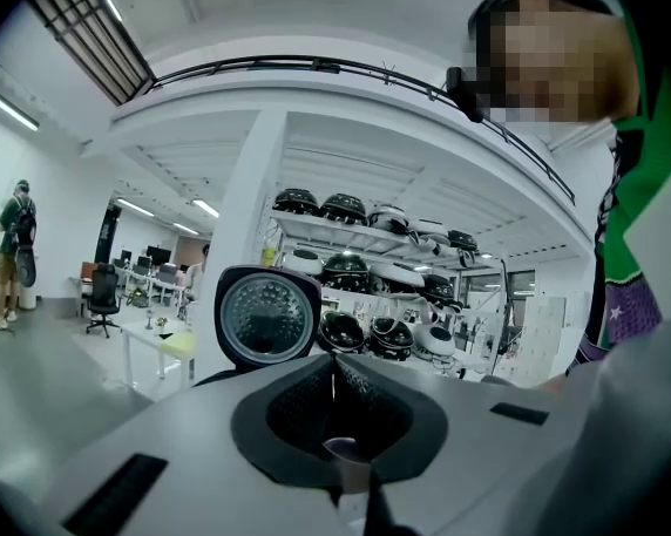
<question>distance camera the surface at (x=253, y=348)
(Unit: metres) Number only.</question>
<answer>0.411</answer>
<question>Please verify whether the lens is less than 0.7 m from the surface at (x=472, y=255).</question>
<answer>Nope.</answer>
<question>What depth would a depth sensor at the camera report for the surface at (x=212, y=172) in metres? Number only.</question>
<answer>2.317</answer>
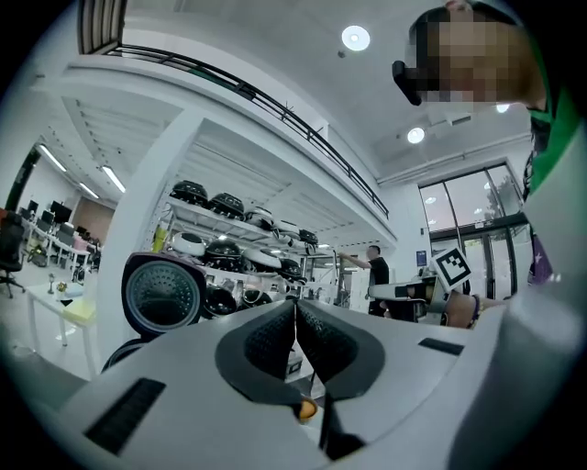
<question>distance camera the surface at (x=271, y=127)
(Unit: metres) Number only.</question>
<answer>1.290</answer>
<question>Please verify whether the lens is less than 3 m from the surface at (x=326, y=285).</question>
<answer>Yep.</answer>
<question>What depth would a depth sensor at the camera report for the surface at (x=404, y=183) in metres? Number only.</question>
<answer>4.288</answer>
